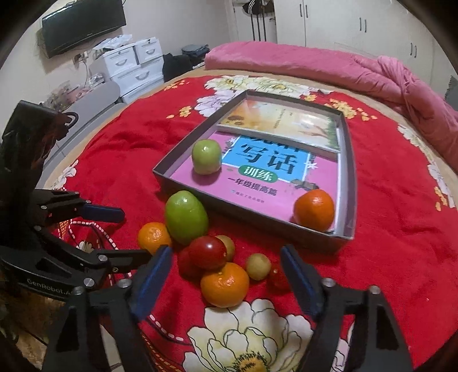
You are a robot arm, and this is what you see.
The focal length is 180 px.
Tell me if the green apple at [207, 154] is wider than 0.083 m. nope
what's the real distance the small orange at [225, 288] to the red flowered blanket at [225, 340]
(in m) 0.050 m
between the green apple at [207, 154] and the small orange at [225, 288] which is further from camera the green apple
